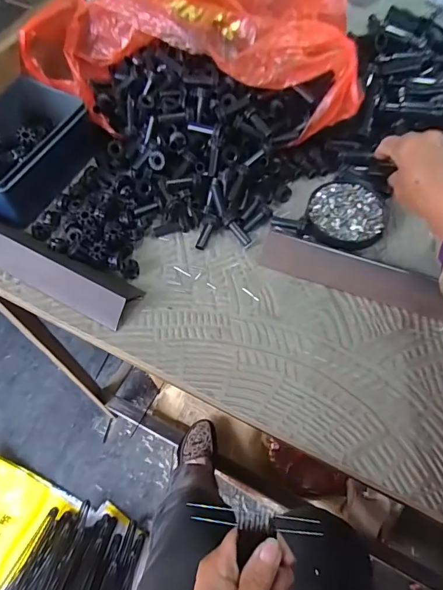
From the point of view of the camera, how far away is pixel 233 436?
1.004 meters

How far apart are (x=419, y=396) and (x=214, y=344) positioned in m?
0.188

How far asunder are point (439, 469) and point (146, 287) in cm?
30.8

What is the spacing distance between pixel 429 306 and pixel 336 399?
0.449 ft

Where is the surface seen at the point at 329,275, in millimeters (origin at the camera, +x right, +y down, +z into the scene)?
(108, -18, 412)

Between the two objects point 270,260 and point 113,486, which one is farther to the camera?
point 113,486

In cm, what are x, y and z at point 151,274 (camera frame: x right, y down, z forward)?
(-7.3, -2.0, 41.7)

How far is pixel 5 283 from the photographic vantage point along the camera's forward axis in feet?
1.348

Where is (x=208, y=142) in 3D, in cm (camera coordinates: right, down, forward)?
(-1.5, -16.1, 44.7)

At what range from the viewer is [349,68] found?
17.62 inches

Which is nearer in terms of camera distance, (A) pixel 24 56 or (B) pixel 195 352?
(B) pixel 195 352

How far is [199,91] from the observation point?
45.1cm

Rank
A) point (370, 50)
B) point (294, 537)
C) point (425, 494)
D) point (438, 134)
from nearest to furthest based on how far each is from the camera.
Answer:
point (425, 494) → point (438, 134) → point (294, 537) → point (370, 50)

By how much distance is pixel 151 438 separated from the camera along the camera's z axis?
1106 mm

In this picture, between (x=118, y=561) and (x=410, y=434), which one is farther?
(x=118, y=561)

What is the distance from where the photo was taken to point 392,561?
0.832 metres

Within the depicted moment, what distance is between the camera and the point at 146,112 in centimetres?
47.4

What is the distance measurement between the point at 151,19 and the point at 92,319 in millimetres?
312

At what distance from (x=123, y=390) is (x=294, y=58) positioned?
1.001m

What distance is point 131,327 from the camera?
38.2 cm

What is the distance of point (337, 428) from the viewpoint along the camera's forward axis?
334mm

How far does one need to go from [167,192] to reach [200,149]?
0.203 feet

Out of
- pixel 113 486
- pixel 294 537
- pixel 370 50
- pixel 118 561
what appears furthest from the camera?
pixel 113 486
